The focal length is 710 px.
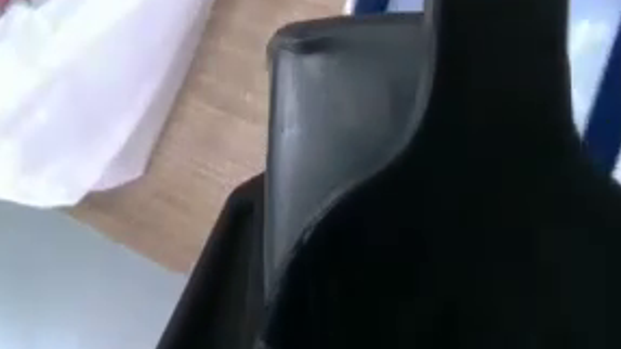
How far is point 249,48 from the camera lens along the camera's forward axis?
30.8cm

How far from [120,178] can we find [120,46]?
0.257 ft

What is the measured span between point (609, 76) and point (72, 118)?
0.682 feet

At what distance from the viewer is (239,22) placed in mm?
311

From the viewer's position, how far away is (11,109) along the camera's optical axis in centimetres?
27.5

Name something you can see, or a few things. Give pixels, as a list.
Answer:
- dark box [351, 128]

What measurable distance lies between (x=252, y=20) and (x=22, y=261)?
1486mm

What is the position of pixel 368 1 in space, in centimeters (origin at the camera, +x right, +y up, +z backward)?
(1.7, 4.9, -20.6)

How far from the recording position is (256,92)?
0.31m

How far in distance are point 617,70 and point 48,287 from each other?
62.09 inches

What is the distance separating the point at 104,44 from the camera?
10.94 inches

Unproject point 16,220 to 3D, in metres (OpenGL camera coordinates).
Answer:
(-0.675, -0.107, -1.628)

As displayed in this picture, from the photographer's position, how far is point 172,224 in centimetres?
33.8

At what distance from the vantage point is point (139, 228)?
0.35 meters

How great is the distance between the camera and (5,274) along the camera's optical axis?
1657 mm
